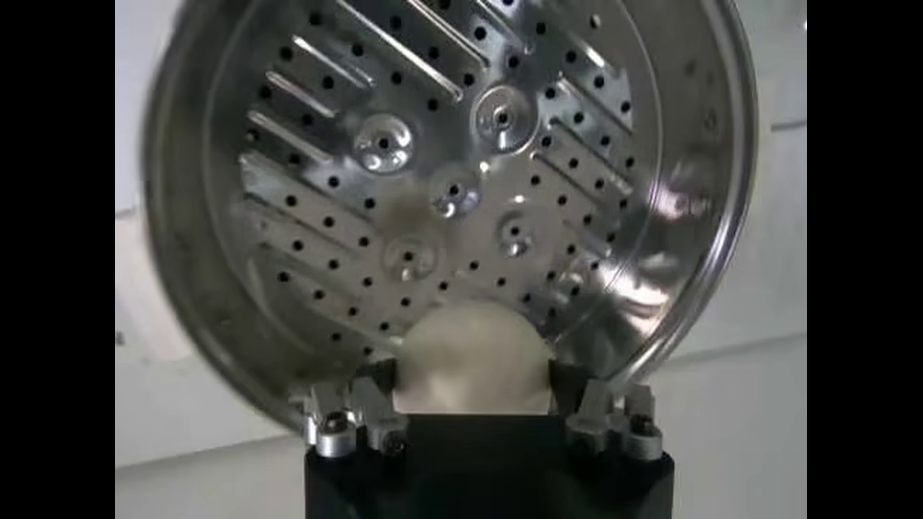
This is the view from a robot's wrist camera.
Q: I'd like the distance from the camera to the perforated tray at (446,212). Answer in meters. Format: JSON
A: {"estimate_m": 0.294}
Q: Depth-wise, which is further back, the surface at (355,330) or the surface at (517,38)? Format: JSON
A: {"estimate": "surface at (355,330)"}
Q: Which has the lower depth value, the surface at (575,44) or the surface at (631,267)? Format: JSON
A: {"estimate": "surface at (575,44)"}
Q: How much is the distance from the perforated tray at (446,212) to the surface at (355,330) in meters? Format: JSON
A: {"estimate_m": 0.102}
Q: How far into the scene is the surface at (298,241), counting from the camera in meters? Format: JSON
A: {"estimate_m": 0.281}
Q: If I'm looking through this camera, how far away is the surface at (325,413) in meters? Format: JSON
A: {"estimate_m": 0.154}
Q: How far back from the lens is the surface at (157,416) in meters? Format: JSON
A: {"estimate_m": 0.465}
